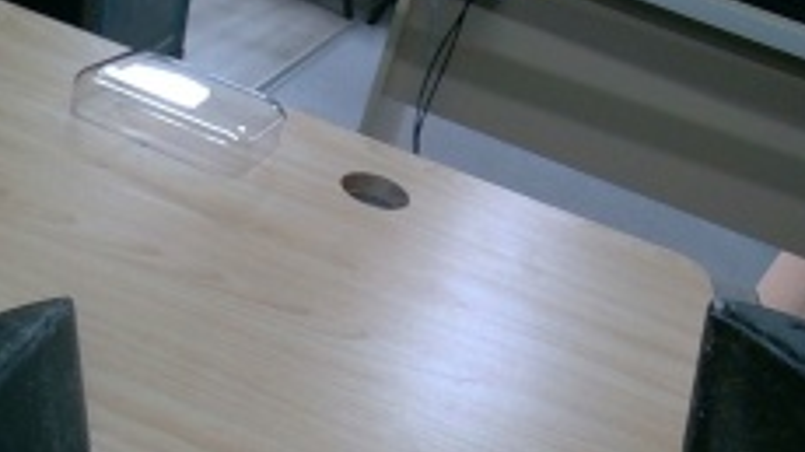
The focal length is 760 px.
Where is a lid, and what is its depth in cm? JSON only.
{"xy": [173, 106], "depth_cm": 48.9}
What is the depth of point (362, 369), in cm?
36.2
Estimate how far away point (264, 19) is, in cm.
279.6
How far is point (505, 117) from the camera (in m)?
1.405
